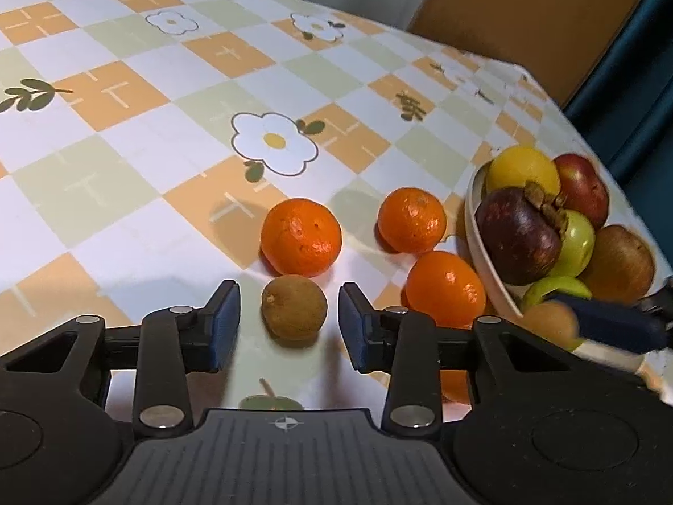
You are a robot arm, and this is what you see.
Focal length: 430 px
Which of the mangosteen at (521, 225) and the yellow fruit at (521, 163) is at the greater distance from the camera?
The yellow fruit
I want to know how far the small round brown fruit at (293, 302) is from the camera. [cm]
15.9 cm
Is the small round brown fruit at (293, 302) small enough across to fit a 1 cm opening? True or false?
False
